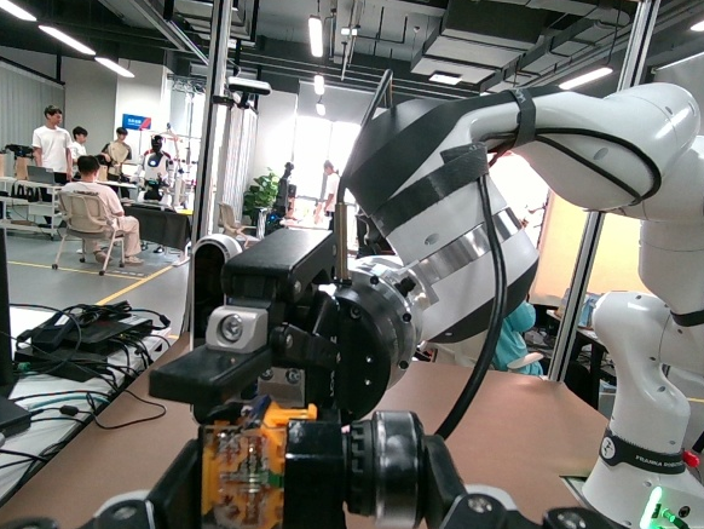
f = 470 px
> Camera distance of the spot at <228, 314>?
a. 10.7 centimetres
b. 6.4 centimetres
c. 17.8 centimetres
c.
> What's the depth to the switch at <246, 467>?
a. 6.1 centimetres
b. 2.9 centimetres
c. 12.8 centimetres
d. 27.0 centimetres
c.
> I want to know how far the spot at <420, 228> is from the camera.
a. 36.1 centimetres
b. 10.9 centimetres
c. 19.8 centimetres
a.
> how far is the spot at <420, 228> from the switch at <246, 467> in real life
a. 26.1 centimetres
b. 55.0 centimetres
a.
> Tell me how far into the scene the spot at <35, 487> sits, measured from the camera.
a. 70.5 centimetres
b. 137.5 centimetres
a.
